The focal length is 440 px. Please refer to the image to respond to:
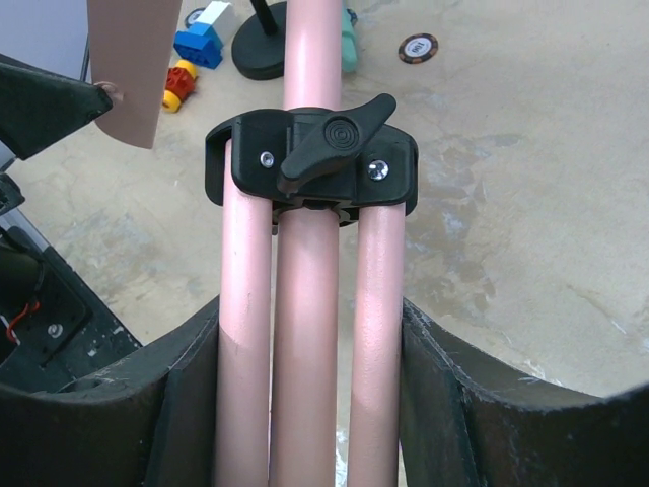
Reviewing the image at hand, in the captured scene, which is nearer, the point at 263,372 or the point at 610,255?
the point at 263,372

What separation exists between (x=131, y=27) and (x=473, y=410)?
0.214 metres

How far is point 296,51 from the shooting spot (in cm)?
13.7

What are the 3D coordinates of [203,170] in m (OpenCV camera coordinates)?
(-0.131, -0.078, 0.475)

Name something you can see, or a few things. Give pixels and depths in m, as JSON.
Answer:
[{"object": "black clamp collar", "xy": [309, 163], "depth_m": 0.105}]

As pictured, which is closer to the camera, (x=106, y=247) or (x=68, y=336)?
(x=68, y=336)

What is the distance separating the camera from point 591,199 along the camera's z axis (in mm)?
329

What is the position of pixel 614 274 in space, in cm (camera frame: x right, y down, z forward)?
(19.8, 2.1, 30.1)

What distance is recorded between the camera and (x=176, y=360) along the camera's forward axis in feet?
0.279

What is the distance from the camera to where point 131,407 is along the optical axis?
6.2 centimetres

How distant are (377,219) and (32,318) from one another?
461 mm

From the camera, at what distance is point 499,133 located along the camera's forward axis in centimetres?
37.9

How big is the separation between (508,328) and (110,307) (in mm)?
364

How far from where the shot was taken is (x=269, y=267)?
4.49 inches

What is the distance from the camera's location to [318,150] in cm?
10.6

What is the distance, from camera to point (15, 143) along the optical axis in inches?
9.85

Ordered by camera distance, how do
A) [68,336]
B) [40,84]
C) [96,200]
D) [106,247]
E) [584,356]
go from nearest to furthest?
[40,84] → [584,356] → [68,336] → [106,247] → [96,200]

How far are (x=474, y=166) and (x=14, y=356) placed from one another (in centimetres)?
47.8
